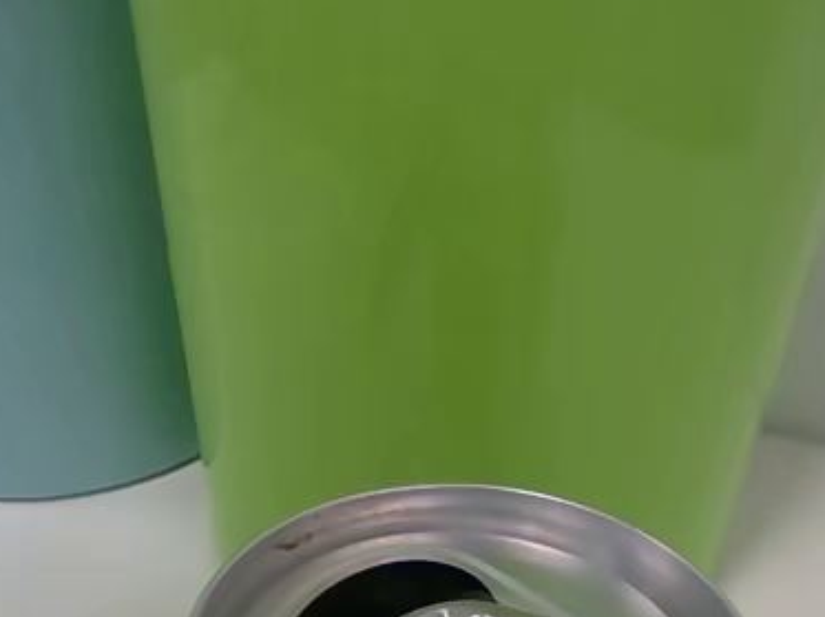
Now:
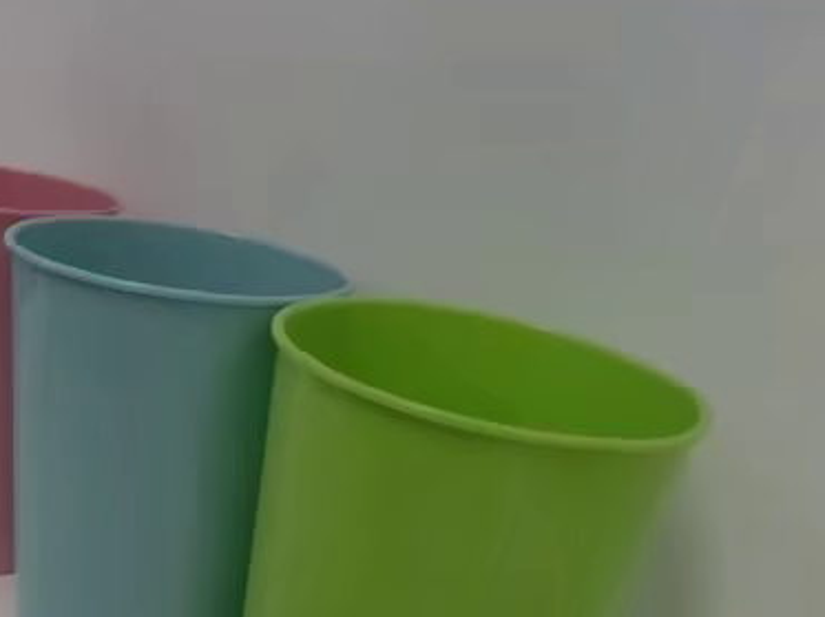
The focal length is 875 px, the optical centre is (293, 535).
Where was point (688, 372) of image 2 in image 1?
out of view
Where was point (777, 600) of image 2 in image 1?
out of view
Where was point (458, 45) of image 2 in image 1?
out of view
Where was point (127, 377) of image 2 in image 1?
out of view
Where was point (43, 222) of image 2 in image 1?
out of view
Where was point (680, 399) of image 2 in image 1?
out of view
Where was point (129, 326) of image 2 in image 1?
out of view
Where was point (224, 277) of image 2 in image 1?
out of view
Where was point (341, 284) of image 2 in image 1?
out of view
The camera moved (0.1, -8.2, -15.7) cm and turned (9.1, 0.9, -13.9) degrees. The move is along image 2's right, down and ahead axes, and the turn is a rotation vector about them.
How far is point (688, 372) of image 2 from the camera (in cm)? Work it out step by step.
In image 1: out of view, so can't triangulate
Depth ≈ 37.7 cm
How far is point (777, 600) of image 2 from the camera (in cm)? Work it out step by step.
In image 1: out of view, so can't triangulate
Depth ≈ 38.2 cm
